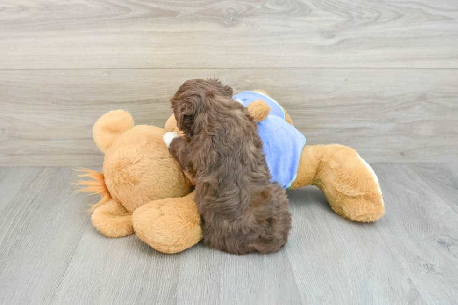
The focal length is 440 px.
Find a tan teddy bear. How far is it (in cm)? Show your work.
Position in the image: (170, 196)
Endpoints: (79, 182), (378, 187)
Apparent size = sqrt((378 - 79)^2 + (187 - 182)^2) = 299 px
True size: about 47.3 cm
Depth = focal length * true size / apparent size = 440 * 47.3 / 299 = 69.6 cm
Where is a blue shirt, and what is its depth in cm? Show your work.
Position in the image: (277, 139)
Endpoints: (255, 91), (293, 180)
Apparent size = sqrt((293 - 255)^2 + (180 - 91)^2) = 97 px
True size: about 15.4 cm
Depth = focal length * true size / apparent size = 440 * 15.4 / 97 = 69.9 cm
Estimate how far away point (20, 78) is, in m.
0.843
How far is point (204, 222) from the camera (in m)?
0.661
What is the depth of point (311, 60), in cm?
83.8
